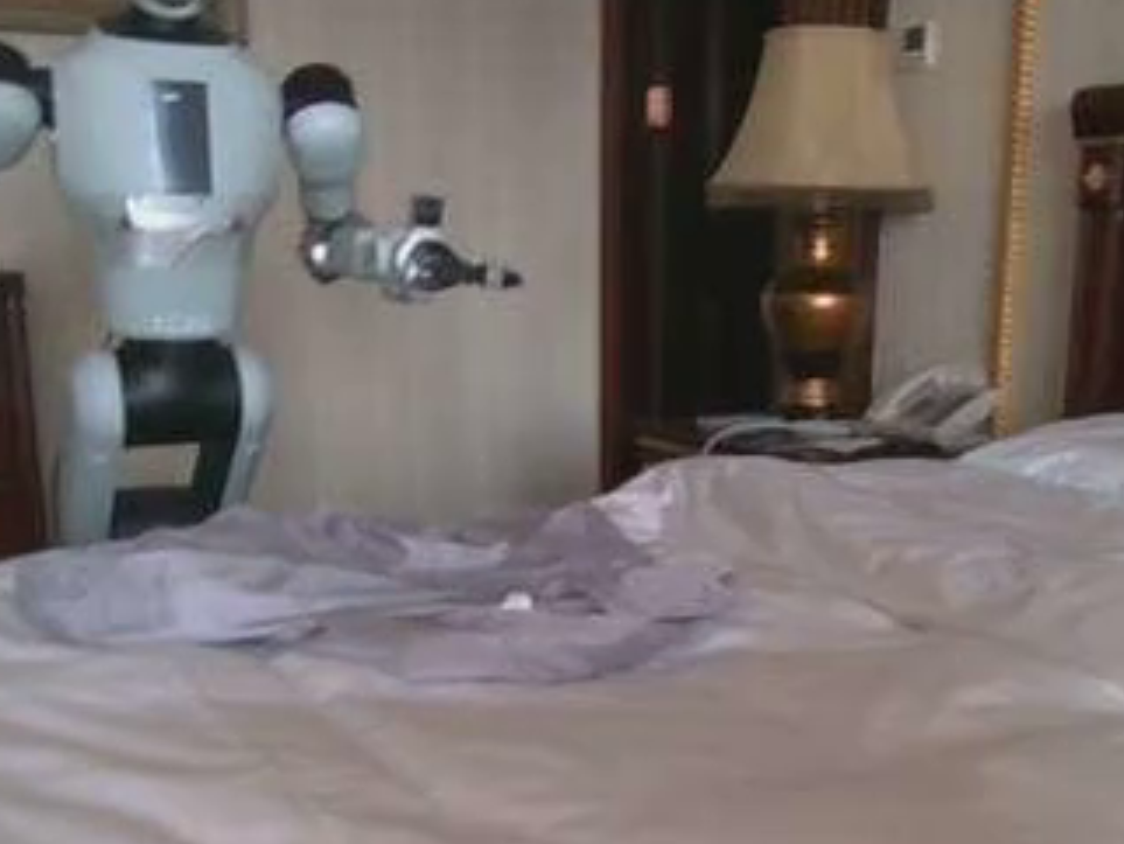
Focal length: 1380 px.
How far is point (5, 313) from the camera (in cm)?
272.6
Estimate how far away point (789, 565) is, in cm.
148.5
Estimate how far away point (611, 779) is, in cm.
87.0
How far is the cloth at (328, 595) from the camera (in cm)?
120.0
